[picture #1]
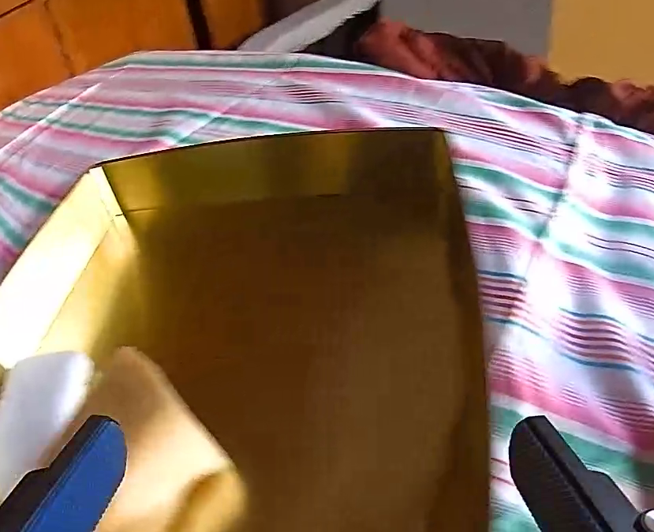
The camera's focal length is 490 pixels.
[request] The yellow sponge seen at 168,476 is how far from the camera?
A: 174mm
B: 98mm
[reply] A
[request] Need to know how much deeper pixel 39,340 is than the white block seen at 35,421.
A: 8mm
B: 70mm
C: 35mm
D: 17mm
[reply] B
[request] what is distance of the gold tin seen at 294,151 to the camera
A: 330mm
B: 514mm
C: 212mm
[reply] A
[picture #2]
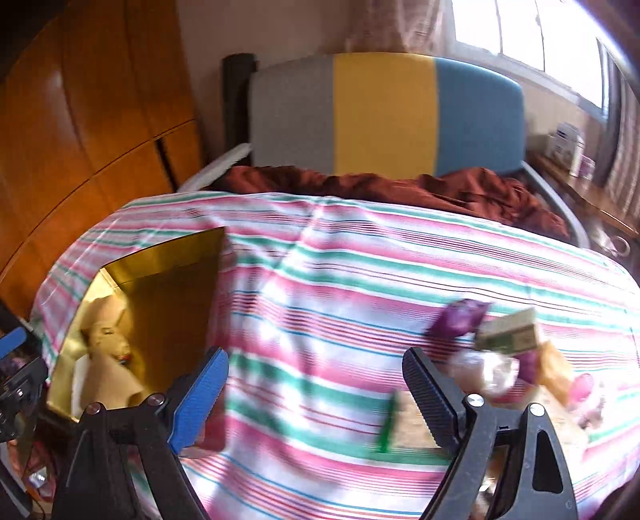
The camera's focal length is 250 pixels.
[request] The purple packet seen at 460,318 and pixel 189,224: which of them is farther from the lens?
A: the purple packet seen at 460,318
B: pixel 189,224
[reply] B
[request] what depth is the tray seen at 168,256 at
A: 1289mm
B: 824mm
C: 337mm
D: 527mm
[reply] C
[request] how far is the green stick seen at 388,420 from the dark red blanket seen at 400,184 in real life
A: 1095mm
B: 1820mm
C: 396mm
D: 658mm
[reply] C
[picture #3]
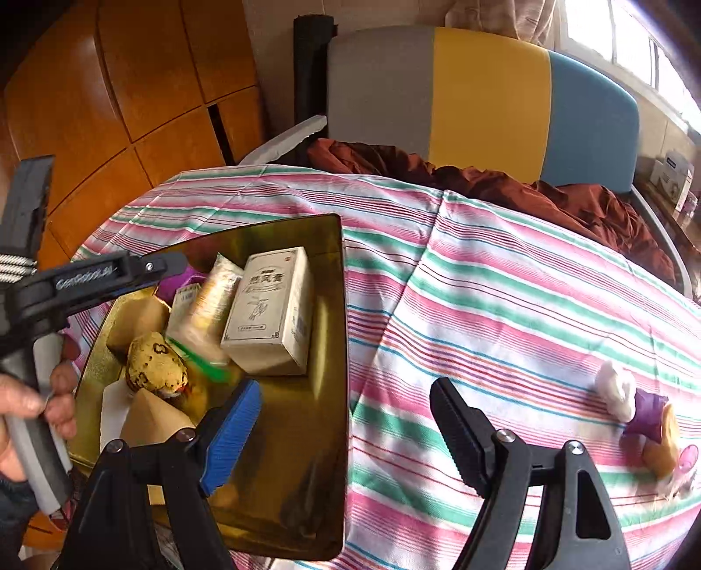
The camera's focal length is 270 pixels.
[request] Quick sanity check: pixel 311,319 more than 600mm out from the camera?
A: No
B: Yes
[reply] A
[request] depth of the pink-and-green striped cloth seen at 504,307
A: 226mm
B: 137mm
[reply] A
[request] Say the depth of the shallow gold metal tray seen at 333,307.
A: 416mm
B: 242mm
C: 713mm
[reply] B
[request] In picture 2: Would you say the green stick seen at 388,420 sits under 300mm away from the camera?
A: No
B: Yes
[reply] B
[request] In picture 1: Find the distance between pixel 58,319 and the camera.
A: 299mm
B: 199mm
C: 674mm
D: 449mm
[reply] A
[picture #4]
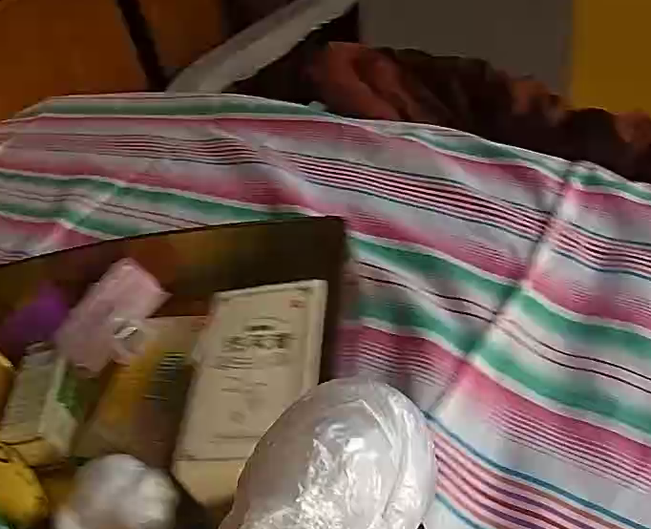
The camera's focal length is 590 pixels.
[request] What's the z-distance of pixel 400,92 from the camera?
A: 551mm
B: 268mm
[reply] A
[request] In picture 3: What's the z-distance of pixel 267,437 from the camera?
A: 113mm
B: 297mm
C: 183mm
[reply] C
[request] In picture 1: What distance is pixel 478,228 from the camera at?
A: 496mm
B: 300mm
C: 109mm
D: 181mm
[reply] B
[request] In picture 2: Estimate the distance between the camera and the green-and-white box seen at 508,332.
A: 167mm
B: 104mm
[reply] A
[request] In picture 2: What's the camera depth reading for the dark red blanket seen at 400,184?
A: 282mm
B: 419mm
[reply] B
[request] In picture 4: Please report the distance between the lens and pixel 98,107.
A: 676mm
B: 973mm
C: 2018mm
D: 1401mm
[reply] A
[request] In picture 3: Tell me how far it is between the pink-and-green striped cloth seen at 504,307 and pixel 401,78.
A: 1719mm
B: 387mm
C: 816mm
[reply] C
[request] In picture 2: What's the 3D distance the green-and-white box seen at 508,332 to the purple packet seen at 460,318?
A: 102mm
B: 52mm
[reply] B
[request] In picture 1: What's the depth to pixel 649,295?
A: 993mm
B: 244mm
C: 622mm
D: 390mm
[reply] B
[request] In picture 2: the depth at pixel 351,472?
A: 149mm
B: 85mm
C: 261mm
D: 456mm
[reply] A
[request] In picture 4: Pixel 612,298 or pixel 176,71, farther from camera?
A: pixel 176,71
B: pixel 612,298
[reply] A
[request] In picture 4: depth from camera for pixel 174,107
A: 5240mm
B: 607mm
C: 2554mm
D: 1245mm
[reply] B
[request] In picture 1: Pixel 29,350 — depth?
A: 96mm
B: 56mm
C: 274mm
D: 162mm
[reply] C
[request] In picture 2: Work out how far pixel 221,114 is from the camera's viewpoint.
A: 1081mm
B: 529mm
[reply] A
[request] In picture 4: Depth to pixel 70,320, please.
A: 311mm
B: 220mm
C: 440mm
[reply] A
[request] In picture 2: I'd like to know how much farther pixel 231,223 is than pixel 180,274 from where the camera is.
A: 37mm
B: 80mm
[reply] B
